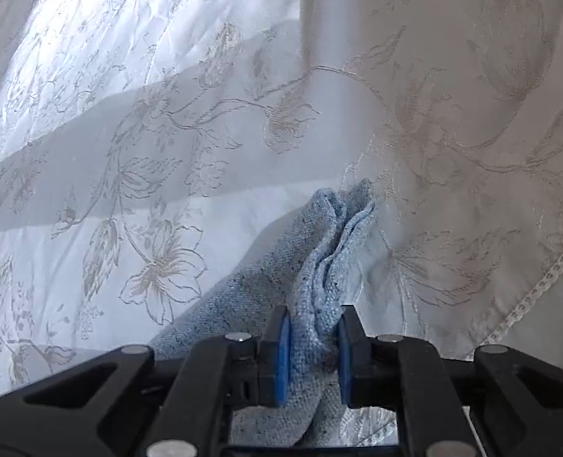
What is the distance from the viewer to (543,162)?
0.162 meters

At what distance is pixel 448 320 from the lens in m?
0.188

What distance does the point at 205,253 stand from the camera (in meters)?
0.300

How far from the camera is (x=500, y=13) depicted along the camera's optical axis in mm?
182

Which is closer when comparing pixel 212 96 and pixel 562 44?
pixel 562 44

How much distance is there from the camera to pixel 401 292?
209mm

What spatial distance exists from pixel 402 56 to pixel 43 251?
1.202 ft

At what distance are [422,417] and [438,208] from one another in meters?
0.158

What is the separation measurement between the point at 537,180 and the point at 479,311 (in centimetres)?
5.8

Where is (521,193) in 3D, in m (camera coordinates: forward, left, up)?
(0.172, -0.096, 0.013)

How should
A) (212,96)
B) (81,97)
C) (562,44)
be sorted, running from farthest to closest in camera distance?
(81,97), (212,96), (562,44)

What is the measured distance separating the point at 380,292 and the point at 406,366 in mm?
133

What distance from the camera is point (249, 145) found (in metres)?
0.308

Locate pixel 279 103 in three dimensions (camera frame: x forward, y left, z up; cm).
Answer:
(30.6, 0.2, 8.2)

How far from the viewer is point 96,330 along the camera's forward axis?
0.337 meters

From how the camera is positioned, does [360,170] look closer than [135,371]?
No

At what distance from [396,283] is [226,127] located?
0.577 ft

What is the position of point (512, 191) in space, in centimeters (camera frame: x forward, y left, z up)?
(17.7, -9.4, 1.4)

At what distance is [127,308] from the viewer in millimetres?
326

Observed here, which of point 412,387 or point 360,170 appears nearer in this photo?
point 412,387

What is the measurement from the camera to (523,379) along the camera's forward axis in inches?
3.03

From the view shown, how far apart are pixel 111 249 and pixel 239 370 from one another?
291 mm

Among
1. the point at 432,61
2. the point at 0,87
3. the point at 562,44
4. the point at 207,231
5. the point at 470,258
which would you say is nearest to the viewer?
the point at 562,44
